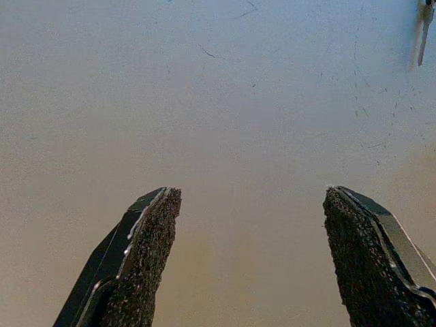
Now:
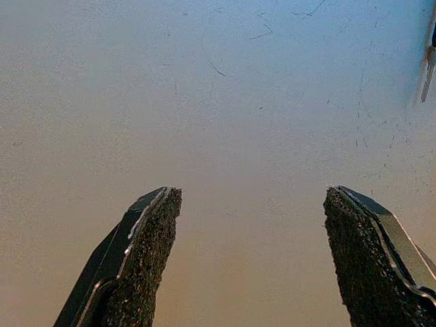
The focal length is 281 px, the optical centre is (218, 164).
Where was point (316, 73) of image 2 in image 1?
[306, 45]
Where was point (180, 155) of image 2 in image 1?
[181, 139]
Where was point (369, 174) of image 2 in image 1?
[373, 144]
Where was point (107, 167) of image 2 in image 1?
[114, 156]
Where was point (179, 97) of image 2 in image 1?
[172, 82]
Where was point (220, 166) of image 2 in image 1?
[220, 147]
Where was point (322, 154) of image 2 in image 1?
[321, 127]
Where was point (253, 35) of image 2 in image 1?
[238, 14]
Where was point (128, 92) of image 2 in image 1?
[124, 82]
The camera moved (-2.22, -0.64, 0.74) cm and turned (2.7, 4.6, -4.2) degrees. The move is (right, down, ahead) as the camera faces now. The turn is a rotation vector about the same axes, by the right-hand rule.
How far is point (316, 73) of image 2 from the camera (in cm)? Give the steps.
Match in image 1: (306, 45)
Lens distortion: small
With the camera's turn undone = (306, 45) rotated by (-2.7, -4.6, 4.2) degrees = (288, 68)
Parallax in x = 288 - 316 = -28 px
Pixels from centre = 288 - 218 = 70 px
Depth = (focal length * move right - pixels from centre * move ahead) / parallax = (281 * (-2.22) - 70 * 0.74) / (-28) = (-623.82 - 51.8) / (-28) = -675.62 / (-28) = 24.1 cm
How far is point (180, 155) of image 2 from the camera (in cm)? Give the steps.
Match in image 1: (181, 139)
Lens distortion: small
With the camera's turn undone = (181, 139) rotated by (-2.7, -4.6, 4.2) degrees = (159, 149)
Parallax in x = 159 - 180 = -21 px
Pixels from centre = 159 - 218 = -59 px
Depth = (focal length * move right - pixels from centre * move ahead) / parallax = (281 * (-2.22) - (-59) * 0.74) / (-21) = (-623.82 - (-43.66)) / (-21) = -580.16 / (-21) = 27.6 cm
